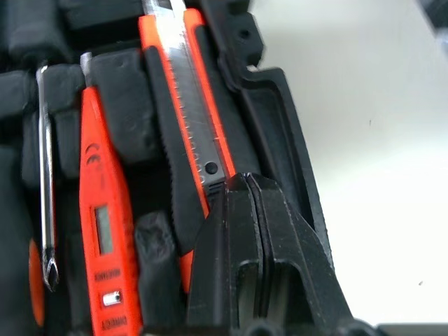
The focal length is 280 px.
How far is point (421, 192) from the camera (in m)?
0.123
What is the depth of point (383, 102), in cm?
13.5
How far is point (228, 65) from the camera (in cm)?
11.5
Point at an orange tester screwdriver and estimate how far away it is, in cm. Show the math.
Location: (105, 203)
Edge pixels: (80, 197), (128, 192)
Size in pixels = sqrt((128 - 80)^2 + (197 - 192)^2) = 48 px
Actual size ≈ 1.7 cm
Distance = focal length * actual size / size in pixels = 280 * 1.7 / 48 = 9.9 cm
